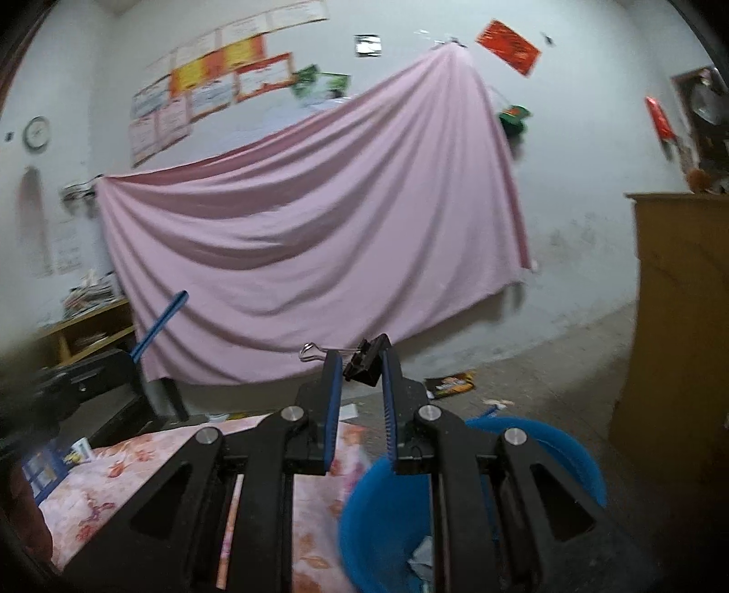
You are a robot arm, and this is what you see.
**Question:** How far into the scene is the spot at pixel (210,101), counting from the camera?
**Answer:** 36.5 in.

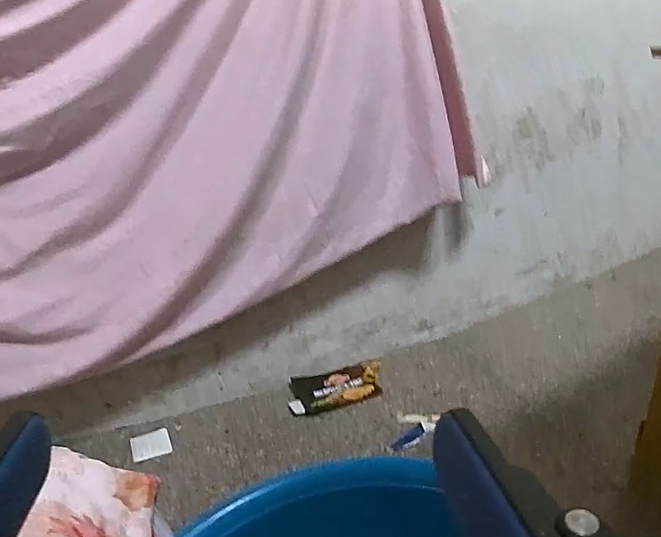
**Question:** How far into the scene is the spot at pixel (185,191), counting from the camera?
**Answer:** 38.5 in.

